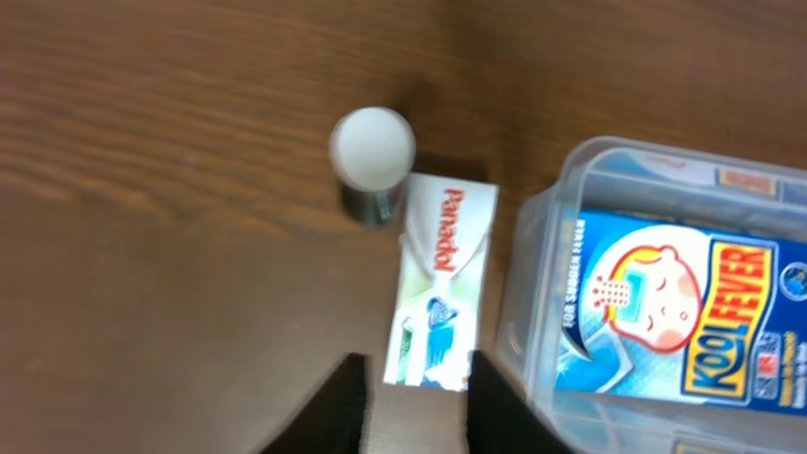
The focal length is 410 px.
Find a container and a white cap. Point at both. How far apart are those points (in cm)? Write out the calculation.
Container: pixel (724, 193), depth ≈ 20.1 cm
White cap: pixel (371, 136), depth ≈ 15.5 cm
Difference in the image plane ≈ 17.2 cm
Depth difference = 20.1 - 15.5 = 4.6 cm
Straight-line distance = sqrt(difference in the image plane^2 + depth difference^2) = sqrt(17.2^2 + 4.6^2) = 17.8 cm
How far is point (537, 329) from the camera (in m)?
0.17
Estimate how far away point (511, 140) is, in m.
0.27
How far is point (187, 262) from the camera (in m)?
0.26
